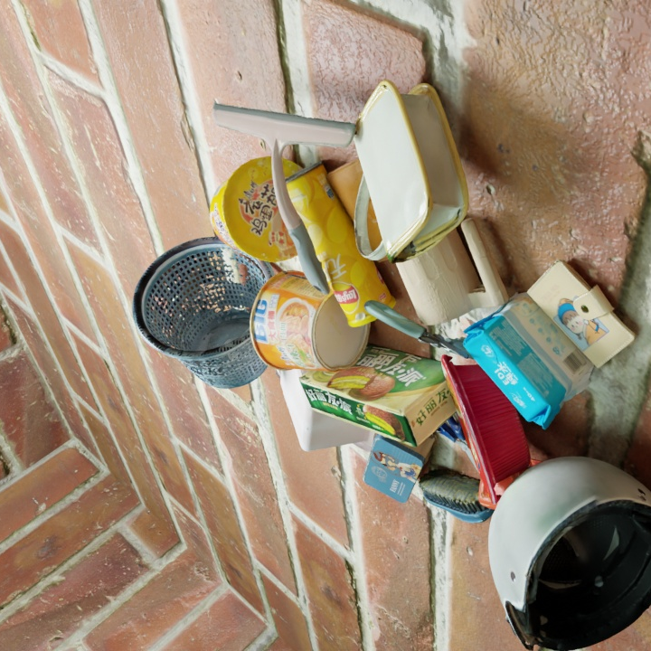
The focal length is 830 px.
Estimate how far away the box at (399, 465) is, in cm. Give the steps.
Edge pixels: (425, 440), (407, 501)
Physical size ~ 10.1 cm
Size in pixels = sqrt((425 - 407)**2 + (501 - 440)**2) = 64 px
Distance = focal length * physical size / size in pixels = 830 * 10.1 / 64 = 131.0 cm
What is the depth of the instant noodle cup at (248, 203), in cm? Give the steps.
Edge pixels: (249, 160), (277, 262)
Physical size ~ 14.5 cm
Size in pixels = sqrt((277 - 249)**2 + (262 - 160)**2) = 106 px
Distance = focal length * physical size / size in pixels = 830 * 14.5 / 106 = 113.5 cm
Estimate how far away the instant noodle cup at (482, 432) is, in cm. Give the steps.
Edge pixels: (448, 356), (492, 509)
Physical size ~ 19.6 cm
Size in pixels = sqrt((492 - 448)**2 + (509 - 356)**2) = 159 px
Distance = focal length * physical size / size in pixels = 830 * 19.6 / 159 = 102.3 cm
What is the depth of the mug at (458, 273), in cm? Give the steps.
Edge pixels: (407, 294), (496, 256)
Physical size ~ 11.0 cm
Size in pixels = sqrt((496 - 407)**2 + (294 - 256)**2) = 97 px
Distance = focal length * physical size / size in pixels = 830 * 11.0 / 97 = 94.1 cm
